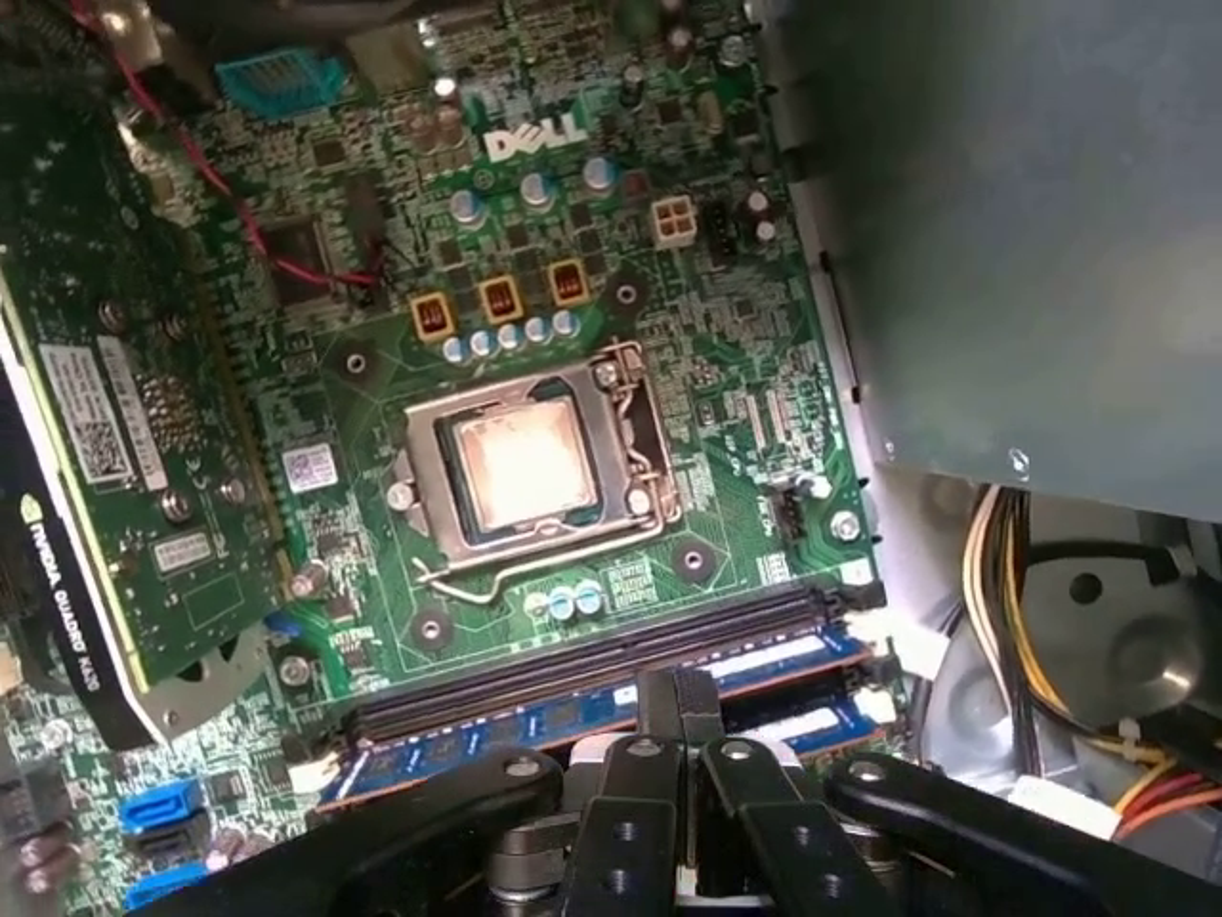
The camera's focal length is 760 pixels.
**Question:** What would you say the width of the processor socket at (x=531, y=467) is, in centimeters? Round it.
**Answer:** About 5 centimeters, judging by the image.

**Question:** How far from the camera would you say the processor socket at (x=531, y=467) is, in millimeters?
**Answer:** The camera is 202 millimeters from the processor socket at (x=531, y=467).

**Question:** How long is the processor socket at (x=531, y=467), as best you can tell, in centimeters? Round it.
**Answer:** Maybe 7 centimeters.

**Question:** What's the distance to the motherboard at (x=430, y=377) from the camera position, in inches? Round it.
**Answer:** About 8 inches from the camera.

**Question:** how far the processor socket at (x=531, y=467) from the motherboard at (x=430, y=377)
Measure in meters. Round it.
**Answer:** It's about 0.04 meters.

